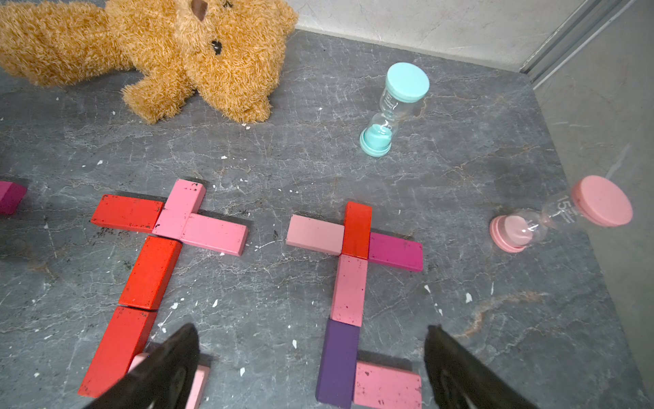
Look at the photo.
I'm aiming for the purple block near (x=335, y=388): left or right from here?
right
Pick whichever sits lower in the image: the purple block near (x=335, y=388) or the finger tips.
the purple block near (x=335, y=388)
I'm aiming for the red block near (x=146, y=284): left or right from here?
left
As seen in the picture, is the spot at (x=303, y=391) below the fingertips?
yes
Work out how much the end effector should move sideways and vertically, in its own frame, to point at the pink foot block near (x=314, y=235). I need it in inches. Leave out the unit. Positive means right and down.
[-0.1, 1.9]
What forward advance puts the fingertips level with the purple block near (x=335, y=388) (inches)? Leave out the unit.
1.9
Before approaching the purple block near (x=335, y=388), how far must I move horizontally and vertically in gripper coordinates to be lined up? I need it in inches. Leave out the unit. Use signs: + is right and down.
[0.6, 5.2]
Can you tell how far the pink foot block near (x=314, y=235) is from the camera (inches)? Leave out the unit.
9.7
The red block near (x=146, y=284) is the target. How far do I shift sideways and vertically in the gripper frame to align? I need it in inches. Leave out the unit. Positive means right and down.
[-6.1, 2.7]
